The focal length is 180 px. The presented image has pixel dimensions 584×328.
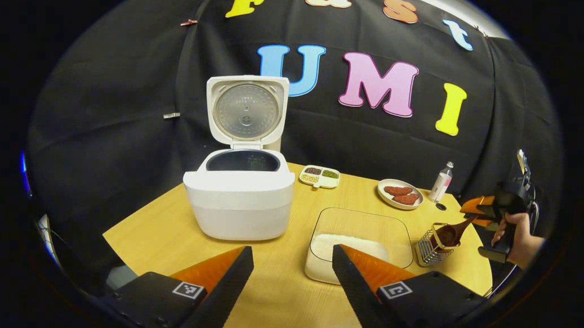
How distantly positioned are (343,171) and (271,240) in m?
0.567

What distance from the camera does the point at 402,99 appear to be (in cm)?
63.8

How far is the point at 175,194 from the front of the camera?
0.523m

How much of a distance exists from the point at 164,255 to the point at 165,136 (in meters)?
0.822

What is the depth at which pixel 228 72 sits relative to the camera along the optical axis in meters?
0.779

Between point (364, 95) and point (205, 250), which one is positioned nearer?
point (205, 250)

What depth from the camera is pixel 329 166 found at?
860 millimetres

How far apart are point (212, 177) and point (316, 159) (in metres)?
0.613

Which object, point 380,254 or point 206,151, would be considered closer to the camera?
point 380,254

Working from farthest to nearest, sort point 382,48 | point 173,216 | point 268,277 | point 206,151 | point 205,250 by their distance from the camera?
point 206,151 > point 382,48 > point 173,216 > point 205,250 > point 268,277

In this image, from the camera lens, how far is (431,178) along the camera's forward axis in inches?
28.30

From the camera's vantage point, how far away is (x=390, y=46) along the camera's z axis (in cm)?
55.3

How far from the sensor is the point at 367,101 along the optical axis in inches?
27.50

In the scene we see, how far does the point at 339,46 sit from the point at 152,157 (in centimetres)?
115.5

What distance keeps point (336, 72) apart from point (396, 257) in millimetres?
803

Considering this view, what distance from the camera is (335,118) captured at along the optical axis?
767 mm

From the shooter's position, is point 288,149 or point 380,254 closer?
point 380,254

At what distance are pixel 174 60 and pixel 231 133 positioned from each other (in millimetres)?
766

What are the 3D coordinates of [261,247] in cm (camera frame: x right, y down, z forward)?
(-7.2, 22.3, 37.6)

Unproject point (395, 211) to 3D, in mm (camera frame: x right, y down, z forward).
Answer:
(365, 190, 541)

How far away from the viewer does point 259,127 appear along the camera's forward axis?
1.762ft

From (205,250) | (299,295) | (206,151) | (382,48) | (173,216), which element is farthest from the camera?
(206,151)

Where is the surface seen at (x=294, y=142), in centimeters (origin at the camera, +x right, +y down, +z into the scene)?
(1.4, -12.0, 85.9)
